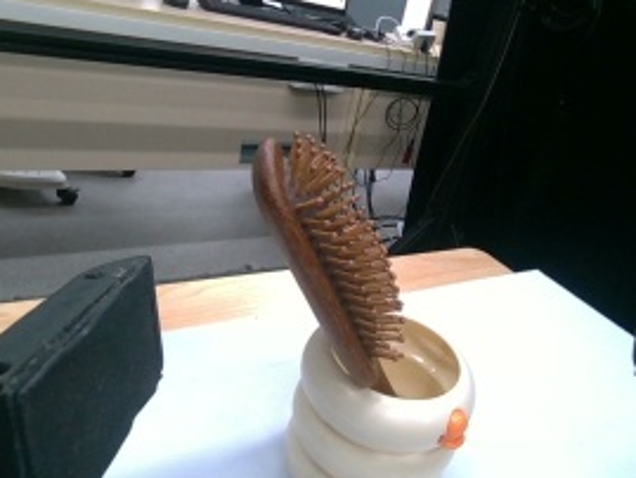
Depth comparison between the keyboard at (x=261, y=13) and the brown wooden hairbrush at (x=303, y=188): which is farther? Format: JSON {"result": "keyboard"}
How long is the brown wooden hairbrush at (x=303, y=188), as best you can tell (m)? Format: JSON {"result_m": 0.105}
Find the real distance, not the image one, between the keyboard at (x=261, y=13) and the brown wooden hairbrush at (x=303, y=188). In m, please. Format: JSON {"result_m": 1.490}
